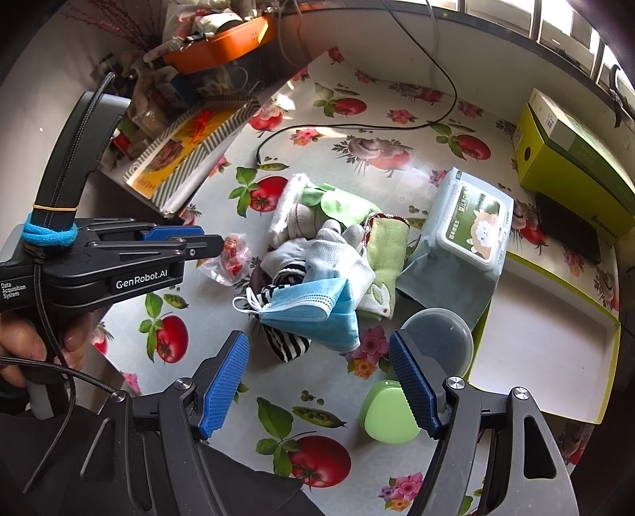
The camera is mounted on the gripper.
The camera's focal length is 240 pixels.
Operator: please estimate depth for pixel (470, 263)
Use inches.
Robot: 7.4in
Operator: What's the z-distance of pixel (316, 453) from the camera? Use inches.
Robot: 8.0in
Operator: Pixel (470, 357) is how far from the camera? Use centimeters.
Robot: 16.3cm
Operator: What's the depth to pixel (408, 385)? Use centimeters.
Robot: 9.2cm
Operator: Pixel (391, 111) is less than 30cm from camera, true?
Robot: No
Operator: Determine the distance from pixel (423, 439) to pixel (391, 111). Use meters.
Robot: 0.514m
